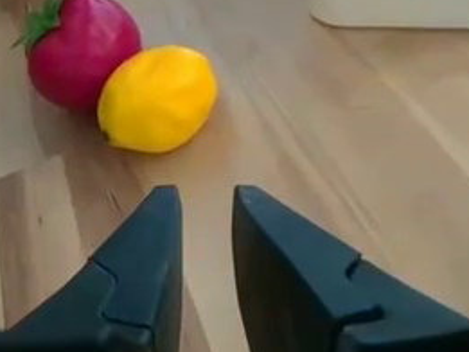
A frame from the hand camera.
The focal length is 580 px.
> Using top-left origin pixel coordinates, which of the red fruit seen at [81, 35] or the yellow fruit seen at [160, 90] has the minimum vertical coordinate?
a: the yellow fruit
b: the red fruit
b
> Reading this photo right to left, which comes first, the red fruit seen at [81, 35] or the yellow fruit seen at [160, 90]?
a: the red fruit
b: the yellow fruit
b
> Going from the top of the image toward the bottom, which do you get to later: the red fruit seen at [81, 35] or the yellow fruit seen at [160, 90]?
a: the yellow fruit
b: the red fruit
a
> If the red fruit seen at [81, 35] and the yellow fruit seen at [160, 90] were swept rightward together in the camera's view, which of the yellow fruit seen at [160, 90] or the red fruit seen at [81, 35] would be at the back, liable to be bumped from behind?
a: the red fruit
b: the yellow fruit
a
